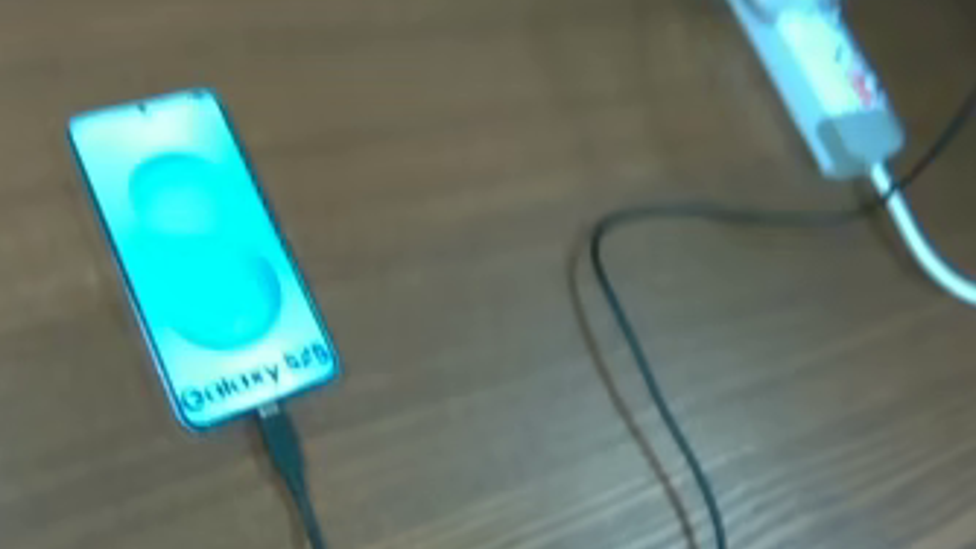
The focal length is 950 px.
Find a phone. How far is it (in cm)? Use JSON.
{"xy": [241, 351], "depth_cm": 38.5}
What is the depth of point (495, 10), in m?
0.526
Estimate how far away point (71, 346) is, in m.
0.370
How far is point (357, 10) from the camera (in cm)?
49.1
